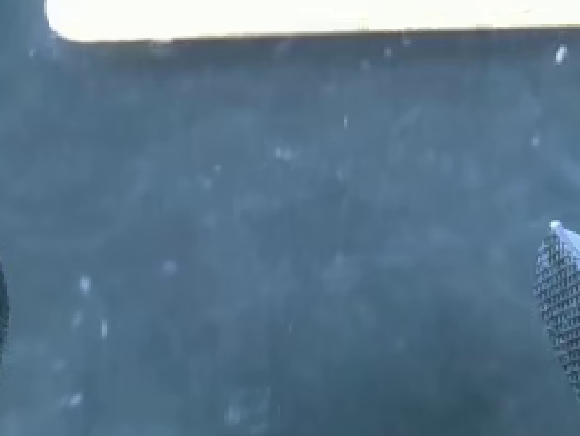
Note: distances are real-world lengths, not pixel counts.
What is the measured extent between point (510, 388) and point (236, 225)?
14.8 cm

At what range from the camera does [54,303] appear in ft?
1.06

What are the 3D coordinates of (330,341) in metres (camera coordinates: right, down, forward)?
(0.017, 0.055, 0.319)

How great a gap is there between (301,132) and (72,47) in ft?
0.51

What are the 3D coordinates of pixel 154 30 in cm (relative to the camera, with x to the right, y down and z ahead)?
(-8.4, -11.5, 44.7)

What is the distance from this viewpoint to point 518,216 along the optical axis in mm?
375

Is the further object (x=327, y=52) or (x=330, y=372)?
(x=327, y=52)

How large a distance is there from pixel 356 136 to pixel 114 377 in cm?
19.4

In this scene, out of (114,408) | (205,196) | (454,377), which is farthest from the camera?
(205,196)

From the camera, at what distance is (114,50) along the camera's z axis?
0.45 metres

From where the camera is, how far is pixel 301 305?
332 millimetres

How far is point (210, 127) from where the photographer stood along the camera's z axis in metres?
0.41

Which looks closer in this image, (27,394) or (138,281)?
(27,394)

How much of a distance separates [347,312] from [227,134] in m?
0.13

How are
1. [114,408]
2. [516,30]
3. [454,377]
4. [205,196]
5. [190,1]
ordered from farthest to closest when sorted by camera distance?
[516,30]
[190,1]
[205,196]
[454,377]
[114,408]

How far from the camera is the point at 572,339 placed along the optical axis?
0.11m

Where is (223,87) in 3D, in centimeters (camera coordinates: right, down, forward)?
(-4.0, -7.6, 43.0)

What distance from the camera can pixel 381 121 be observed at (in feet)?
1.37

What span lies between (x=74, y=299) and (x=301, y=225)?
0.12 meters

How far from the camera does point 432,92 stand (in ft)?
1.43

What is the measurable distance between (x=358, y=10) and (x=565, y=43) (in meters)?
0.13

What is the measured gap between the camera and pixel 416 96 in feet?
1.42

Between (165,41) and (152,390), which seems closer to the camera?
(152,390)
